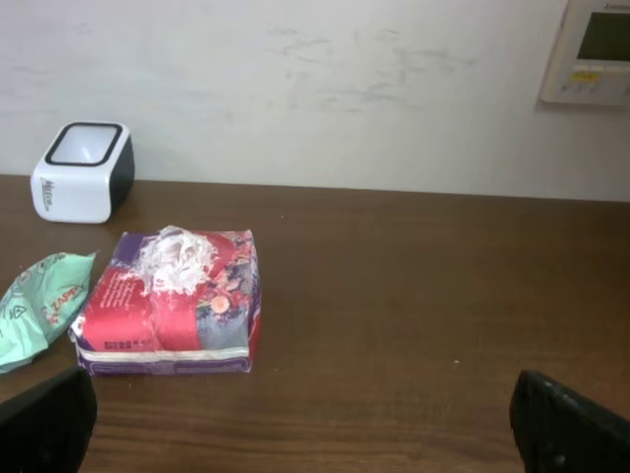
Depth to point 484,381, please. 0.328 metres from the camera.
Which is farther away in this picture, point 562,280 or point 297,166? Point 297,166 is the more distant one.
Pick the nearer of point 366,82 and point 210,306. Point 210,306 is closer.
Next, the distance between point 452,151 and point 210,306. Looks like 0.445 metres.
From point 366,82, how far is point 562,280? 0.331 metres or so.
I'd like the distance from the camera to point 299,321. Approximately 0.371 metres.
